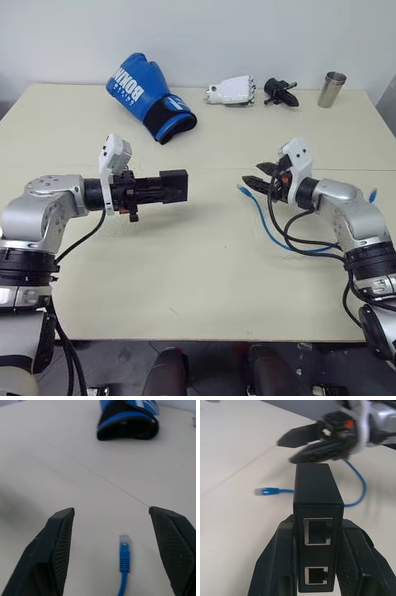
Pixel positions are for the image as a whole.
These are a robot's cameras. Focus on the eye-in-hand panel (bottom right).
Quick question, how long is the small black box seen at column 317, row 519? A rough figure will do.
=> ~3 inches
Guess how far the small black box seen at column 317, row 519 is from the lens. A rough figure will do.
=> ~3 inches
